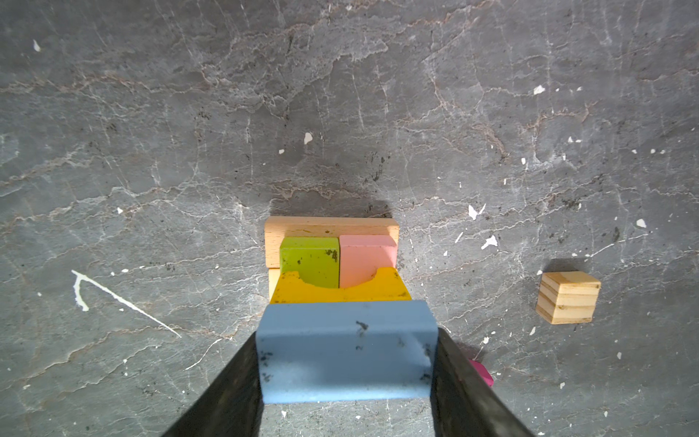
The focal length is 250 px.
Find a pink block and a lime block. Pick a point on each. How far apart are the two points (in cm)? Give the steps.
Pink block: at (364, 257), depth ≈ 12.5 cm
Lime block: at (310, 264), depth ≈ 12.3 cm
Difference in the image plane ≈ 2.8 cm
Depth difference = 12.5 − 12.3 = 0.2 cm
Total distance = √(difference in the image plane² + depth difference²) = √(2.8² + 0.2²) = 2.8 cm
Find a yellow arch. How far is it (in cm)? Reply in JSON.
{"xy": [341, 292], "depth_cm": 10.5}
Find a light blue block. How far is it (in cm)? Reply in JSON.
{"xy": [346, 352], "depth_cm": 8.2}
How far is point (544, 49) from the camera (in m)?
0.139
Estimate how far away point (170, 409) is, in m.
0.169
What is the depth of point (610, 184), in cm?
16.2
